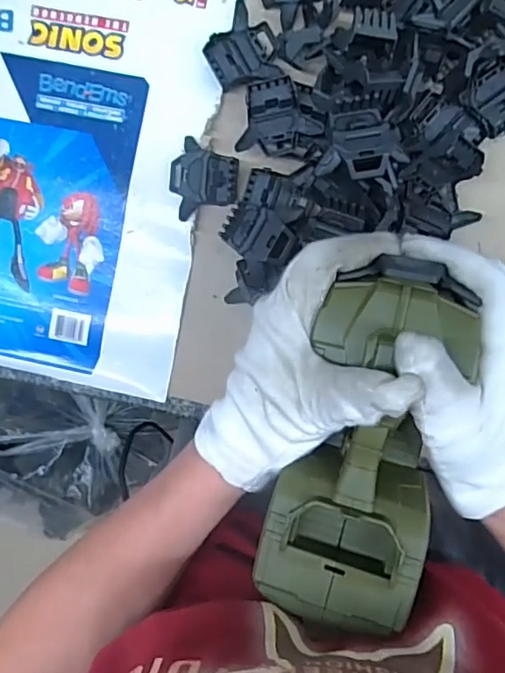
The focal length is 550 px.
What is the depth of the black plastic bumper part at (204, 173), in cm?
46.3
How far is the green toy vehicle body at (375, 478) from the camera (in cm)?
28.5
